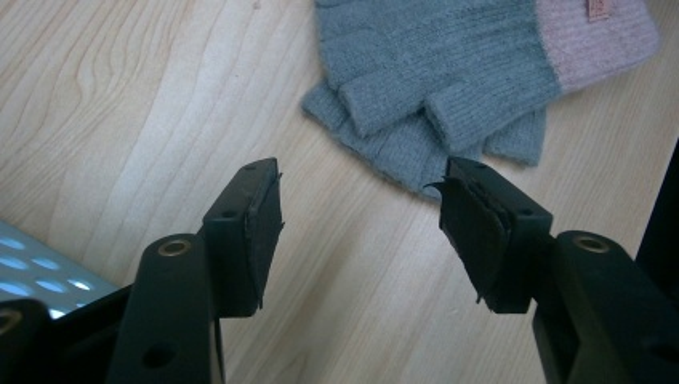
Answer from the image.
### Checking: how far is the point at column 570, row 189 from my camera right now?
0.179m.

### Which has the larger depth value, the point at column 95, row 263 or the point at column 594, row 244?
The point at column 95, row 263.

### What's the distance from my viewpoint to the point at column 276, row 111?
0.171m.

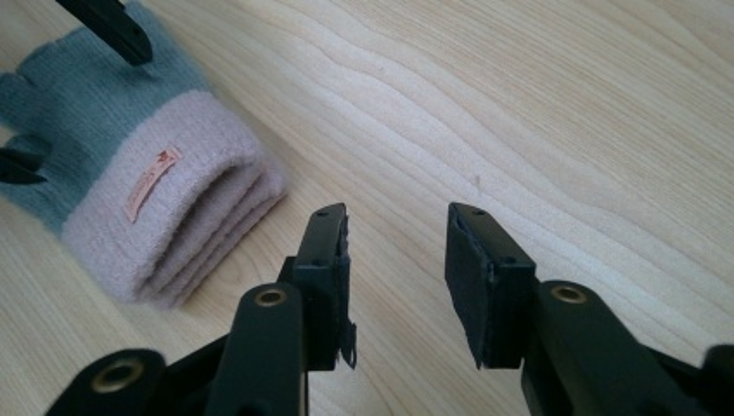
### Checking: how far is the point at column 68, row 144 from my camera right now?
0.174m.

### Which has the larger depth value, the point at column 499, row 349 or the point at column 430, row 108?
The point at column 430, row 108.

### What's the distance from my viewpoint to the point at column 509, row 198?
0.168m.

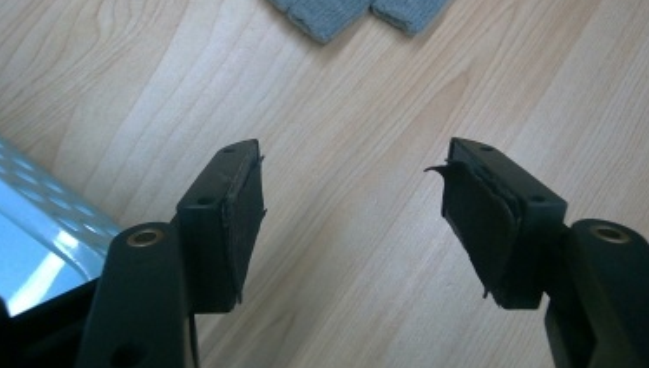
### Checking: how far is the point at column 485, row 44 from my camera right now?
0.194m.

### What's the distance from my viewpoint to the point at column 464, row 360?
0.164m.

